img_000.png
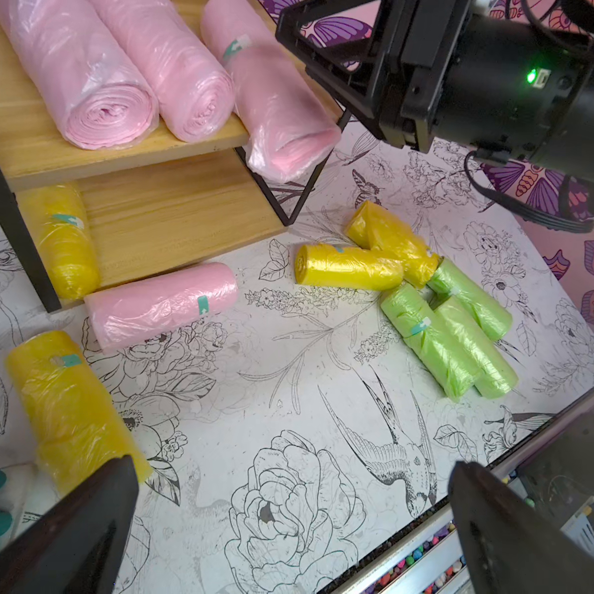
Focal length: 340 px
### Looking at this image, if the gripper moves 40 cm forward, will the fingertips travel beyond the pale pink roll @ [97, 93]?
Yep

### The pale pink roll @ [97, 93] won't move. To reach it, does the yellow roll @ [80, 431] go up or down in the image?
Up

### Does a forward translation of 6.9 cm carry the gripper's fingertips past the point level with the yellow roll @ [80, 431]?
Nope

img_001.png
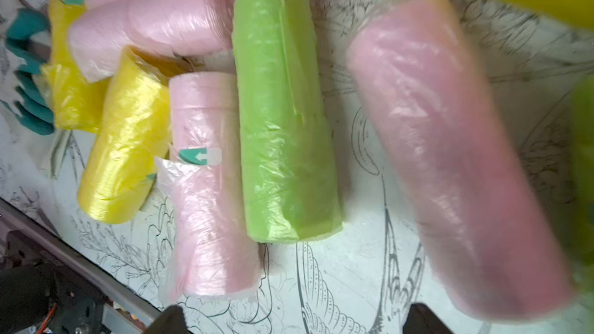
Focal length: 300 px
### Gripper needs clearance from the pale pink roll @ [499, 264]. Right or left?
Left

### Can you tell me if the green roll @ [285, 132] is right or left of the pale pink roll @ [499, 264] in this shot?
Left

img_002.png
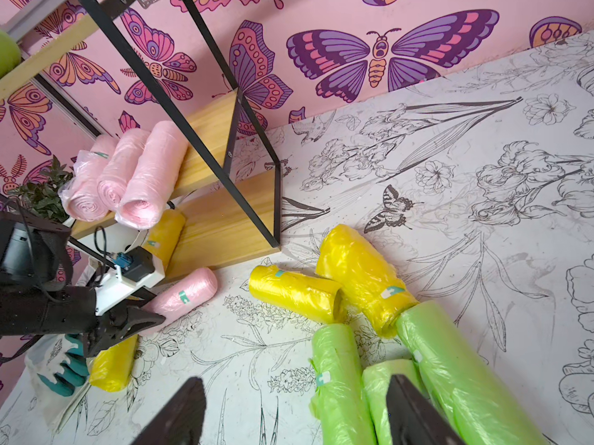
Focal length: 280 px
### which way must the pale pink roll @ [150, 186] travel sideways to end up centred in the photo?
Right

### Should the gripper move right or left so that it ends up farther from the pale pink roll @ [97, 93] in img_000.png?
Right

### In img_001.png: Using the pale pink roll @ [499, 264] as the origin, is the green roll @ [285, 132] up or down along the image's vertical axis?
Up

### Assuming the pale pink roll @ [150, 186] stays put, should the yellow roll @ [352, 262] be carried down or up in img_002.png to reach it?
Up

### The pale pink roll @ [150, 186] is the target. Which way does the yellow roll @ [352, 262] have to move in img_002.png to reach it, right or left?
Left

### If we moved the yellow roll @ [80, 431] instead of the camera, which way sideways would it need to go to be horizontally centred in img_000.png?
Right

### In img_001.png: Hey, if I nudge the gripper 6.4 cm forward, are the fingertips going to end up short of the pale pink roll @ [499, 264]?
Nope

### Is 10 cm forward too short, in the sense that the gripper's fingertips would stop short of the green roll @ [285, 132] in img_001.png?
Nope

